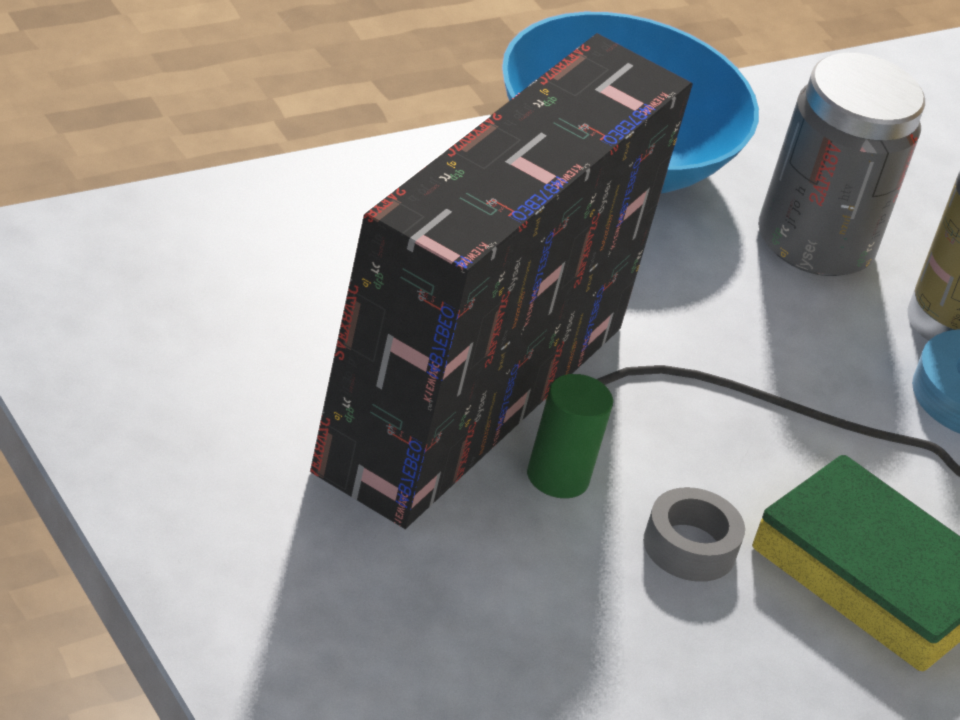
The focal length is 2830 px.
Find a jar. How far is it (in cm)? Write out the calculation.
Location: (842, 164)
Opposite edges: (807, 271), (878, 58)
Span in pixels = sqrt((878 - 807)^2 + (271 - 58)^2) = 225 px
Physical span: about 12.8 cm
Depth = focal length * physical span / span in pixels = 2830 * 12.8 / 225 = 161.0 cm
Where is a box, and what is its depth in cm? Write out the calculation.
Location: (494, 276)
Opposite edges: (317, 434), (692, 84)
Span in pixels = sqrt((692 - 317)^2 + (434 - 84)^2) = 513 px
Physical span: about 26.5 cm
Depth = focal length * physical span / span in pixels = 2830 * 26.5 / 513 = 146.2 cm
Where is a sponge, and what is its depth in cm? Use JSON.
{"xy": [870, 558], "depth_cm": 142.2}
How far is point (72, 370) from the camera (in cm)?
145.5
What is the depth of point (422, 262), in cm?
131.7
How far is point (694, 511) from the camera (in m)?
1.449
